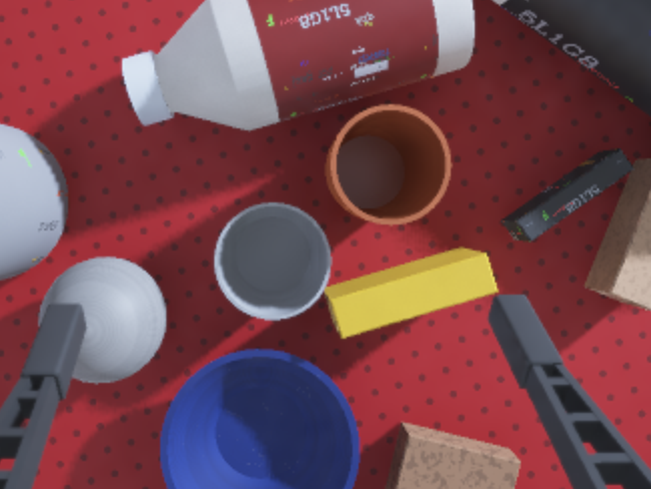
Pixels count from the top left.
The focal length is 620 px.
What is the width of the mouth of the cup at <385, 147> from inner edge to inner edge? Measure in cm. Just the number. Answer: 4.2
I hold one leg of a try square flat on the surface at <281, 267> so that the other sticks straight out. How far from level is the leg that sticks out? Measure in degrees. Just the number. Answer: 90
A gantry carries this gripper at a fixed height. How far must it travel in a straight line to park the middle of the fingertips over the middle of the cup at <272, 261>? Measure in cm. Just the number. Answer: 0.7
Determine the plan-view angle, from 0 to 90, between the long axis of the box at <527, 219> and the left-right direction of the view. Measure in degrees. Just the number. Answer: 35
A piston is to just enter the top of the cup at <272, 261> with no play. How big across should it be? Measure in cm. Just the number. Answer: 4.6
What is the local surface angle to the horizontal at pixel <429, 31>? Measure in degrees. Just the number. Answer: 32
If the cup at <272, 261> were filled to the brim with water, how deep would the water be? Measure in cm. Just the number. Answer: 3.4
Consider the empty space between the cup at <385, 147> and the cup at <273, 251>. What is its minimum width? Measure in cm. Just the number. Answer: 1.3
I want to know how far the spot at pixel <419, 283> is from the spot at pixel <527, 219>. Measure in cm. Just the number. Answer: 6.2
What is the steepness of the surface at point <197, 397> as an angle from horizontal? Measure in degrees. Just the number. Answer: 47
